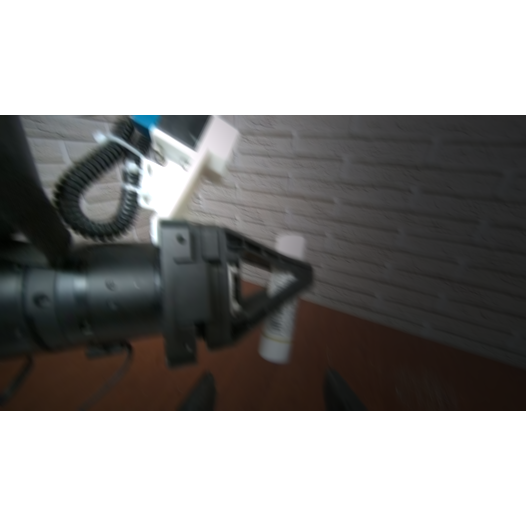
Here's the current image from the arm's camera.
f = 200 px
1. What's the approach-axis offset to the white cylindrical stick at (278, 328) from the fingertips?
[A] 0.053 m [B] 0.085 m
A
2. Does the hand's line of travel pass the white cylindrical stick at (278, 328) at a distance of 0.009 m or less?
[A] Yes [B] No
B
